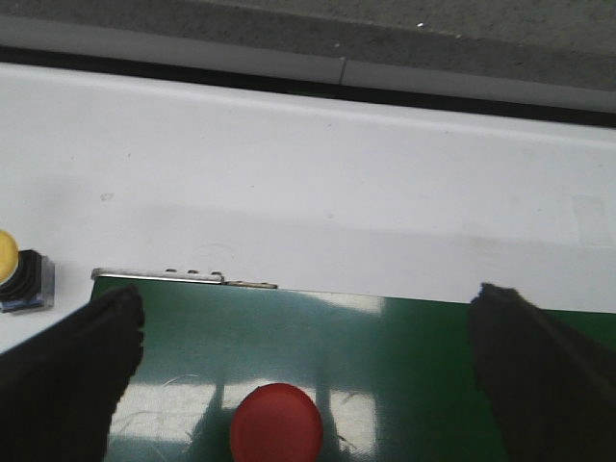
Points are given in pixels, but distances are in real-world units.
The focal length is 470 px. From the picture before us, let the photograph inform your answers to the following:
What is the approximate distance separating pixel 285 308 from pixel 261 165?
15.2 centimetres

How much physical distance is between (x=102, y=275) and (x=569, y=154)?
39.9 centimetres

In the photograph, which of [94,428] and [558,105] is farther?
[558,105]

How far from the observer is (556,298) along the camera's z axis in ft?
1.213

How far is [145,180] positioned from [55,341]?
317 millimetres

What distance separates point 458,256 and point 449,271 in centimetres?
1.6

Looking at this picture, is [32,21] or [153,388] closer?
[153,388]

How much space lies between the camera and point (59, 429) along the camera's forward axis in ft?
0.247

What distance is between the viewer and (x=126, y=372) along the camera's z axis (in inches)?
3.80

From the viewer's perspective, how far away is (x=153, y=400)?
0.256 meters

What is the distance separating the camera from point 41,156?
1.246 feet

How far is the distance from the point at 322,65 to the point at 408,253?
0.565 ft

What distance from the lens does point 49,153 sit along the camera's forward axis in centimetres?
38.1

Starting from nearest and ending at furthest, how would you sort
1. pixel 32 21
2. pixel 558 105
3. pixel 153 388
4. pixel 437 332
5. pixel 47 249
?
1. pixel 153 388
2. pixel 437 332
3. pixel 47 249
4. pixel 32 21
5. pixel 558 105

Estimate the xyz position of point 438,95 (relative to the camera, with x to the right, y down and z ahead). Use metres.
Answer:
(0.120, -0.106, 0.440)

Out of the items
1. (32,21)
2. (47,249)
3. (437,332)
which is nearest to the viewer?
(437,332)

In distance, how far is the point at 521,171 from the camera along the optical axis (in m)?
0.419

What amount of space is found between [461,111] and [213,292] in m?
0.291

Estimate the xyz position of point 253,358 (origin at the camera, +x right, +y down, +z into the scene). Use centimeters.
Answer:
(-3.2, 8.5, 27.0)

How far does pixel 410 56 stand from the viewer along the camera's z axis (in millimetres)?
372

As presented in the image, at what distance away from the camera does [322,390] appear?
26.6cm

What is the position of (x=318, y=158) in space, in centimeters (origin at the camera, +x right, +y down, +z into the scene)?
(0.8, -4.4, 40.5)

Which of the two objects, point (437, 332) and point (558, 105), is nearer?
point (437, 332)
